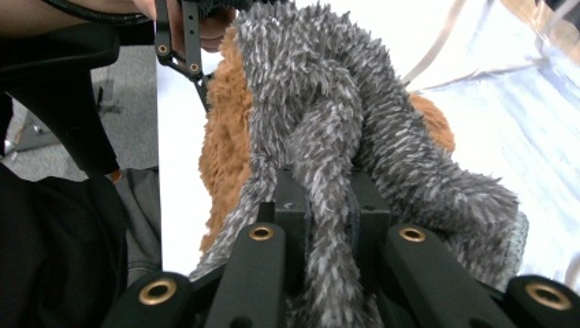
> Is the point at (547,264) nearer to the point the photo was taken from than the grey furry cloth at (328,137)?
Nope.
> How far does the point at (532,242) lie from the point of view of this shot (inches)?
Its depth is about 9.7 inches.
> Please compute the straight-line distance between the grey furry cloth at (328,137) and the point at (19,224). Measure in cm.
That's roughly 33.6 centimeters.
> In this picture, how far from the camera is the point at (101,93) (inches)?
Depth: 53.6 inches.
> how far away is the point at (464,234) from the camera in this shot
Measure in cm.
About 8.7 centimeters.
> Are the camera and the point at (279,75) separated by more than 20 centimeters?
Nope.
